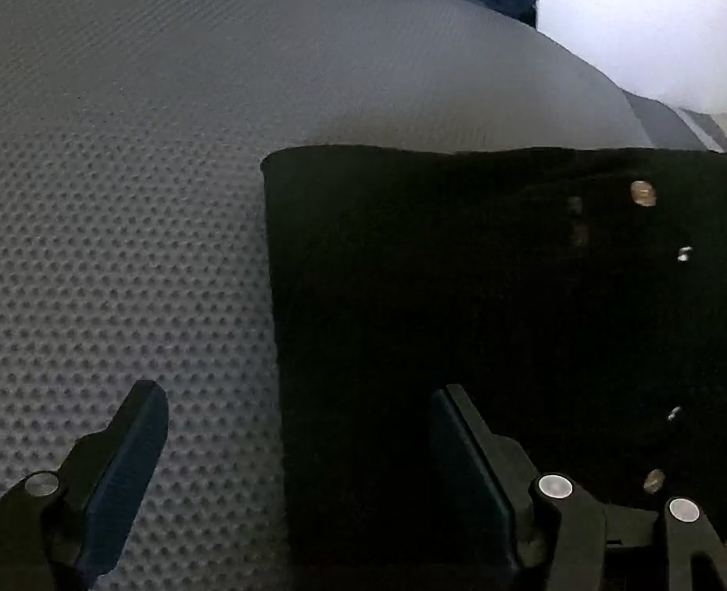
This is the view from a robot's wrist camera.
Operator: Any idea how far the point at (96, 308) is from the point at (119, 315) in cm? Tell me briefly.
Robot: 0.9 cm
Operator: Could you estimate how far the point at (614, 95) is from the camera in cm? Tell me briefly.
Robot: The point at (614, 95) sits about 57.2 cm away.
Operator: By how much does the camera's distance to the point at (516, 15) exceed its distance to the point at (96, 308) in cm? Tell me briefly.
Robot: The point at (516, 15) is 32.9 cm farther back.
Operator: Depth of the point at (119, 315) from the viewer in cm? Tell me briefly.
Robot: 16.0 cm, roughly.
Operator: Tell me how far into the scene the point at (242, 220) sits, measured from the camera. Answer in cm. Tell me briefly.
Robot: It's roughly 20.5 cm from the lens.
